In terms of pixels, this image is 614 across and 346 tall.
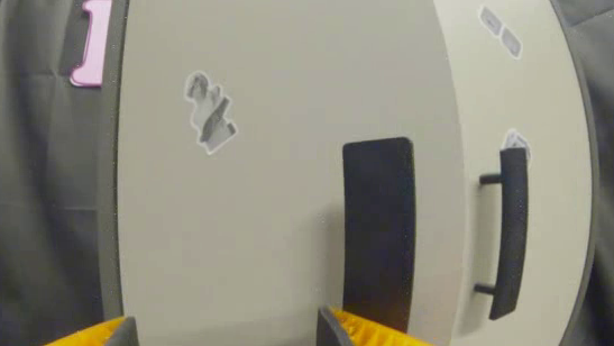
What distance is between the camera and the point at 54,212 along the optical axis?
75.3 cm

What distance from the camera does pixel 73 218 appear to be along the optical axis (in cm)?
77.3

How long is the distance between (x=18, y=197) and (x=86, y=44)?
1.804 ft

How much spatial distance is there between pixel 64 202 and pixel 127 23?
2.332 feet

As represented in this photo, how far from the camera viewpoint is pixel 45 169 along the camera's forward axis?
75.7 centimetres

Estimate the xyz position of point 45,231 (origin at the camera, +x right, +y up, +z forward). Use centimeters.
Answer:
(-65.3, -19.8, 73.7)

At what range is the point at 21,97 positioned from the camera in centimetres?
74.2

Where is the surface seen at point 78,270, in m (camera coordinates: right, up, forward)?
(-0.564, -0.307, 0.759)

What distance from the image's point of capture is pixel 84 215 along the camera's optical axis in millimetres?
787

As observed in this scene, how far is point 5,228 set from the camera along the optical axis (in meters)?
0.686

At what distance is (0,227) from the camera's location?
680mm

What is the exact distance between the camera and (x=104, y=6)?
2.855ft

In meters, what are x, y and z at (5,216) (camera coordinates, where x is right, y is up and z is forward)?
(-0.766, -0.160, 0.690)

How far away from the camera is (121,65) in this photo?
0.926ft
